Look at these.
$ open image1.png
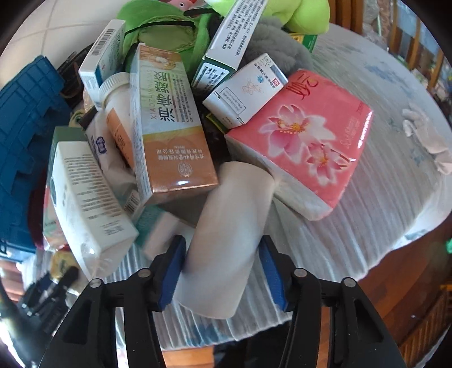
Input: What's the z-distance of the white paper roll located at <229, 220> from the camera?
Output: 0.099 meters, roughly.
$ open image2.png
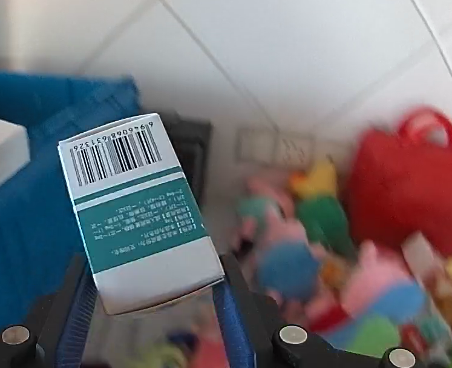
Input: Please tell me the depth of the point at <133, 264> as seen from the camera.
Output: Depth: 0.103 meters.
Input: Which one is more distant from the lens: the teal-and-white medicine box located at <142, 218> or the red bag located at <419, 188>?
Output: The red bag is further.
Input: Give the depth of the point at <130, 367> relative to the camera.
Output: 0.422 meters.
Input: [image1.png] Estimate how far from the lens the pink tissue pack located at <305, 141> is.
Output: Its depth is about 0.098 meters.
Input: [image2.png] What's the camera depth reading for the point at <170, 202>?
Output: That's 0.112 meters.
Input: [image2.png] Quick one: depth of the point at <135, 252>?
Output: It's 0.105 meters away.
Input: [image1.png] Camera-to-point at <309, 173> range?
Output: It's 0.092 meters away.
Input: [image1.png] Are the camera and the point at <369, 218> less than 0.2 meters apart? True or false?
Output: true
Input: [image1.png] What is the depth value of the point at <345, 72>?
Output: About 0.185 meters.
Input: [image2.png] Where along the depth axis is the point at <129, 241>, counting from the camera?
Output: Somewhere near 0.106 meters.
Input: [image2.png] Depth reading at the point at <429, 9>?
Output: 0.641 meters or so.
